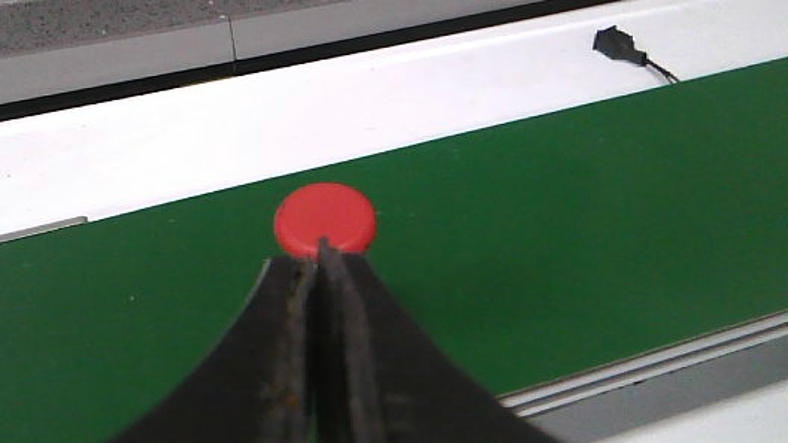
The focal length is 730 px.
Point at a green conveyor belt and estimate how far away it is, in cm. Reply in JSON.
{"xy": [564, 242], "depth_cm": 35.0}
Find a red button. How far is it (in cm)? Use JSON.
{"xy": [332, 211], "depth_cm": 23.0}
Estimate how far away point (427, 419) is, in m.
0.068
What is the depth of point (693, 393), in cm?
34.3
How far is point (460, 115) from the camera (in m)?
0.526
